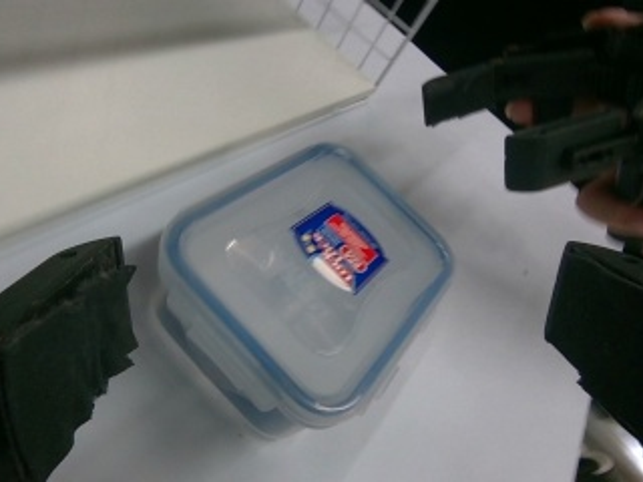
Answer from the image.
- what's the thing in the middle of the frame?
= It's a clear plastic food storage box with a blue-edged lid.
- From the camera's point of view, how much farther is pixel 525,332 than the container @ 304,292 (centimetres)? Leave out the unit.
= 13.4
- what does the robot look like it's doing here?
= It looks like the gripper is lining up to grab something off the white surface, with its jaws open on either side.
- Can you tell me whether pixel 43,171 or pixel 611,31 is closer to the camera?
= pixel 43,171
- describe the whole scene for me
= A clear lidded plastic box with a blue and red label sits on a white surface. Dark gripper fingers come in from the left and right edges, and another dark gripper-like thing with blurry fingertips is at the upper right. There's a cream-coloured panel at the upper left and some white wire grid behind it.
- Could you work out the distance between pixel 41,390 and pixel 224,133 (centimetres)? Leave out the unit.
= 20.2
- Find the distance between pixel 569,456 and the camera. (in centimetres) Leave out the unit.
= 24.8
